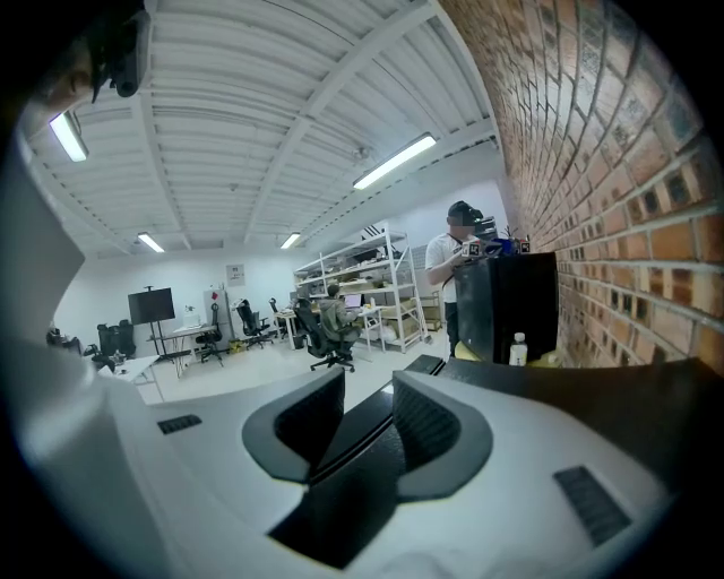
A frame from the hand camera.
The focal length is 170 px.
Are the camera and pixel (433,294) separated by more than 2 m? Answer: yes
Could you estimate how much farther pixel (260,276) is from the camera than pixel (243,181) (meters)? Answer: 2.21 m
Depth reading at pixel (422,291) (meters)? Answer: 3.61 m
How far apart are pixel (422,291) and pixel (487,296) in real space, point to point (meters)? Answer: 3.10 m
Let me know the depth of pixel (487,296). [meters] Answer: 0.62 m
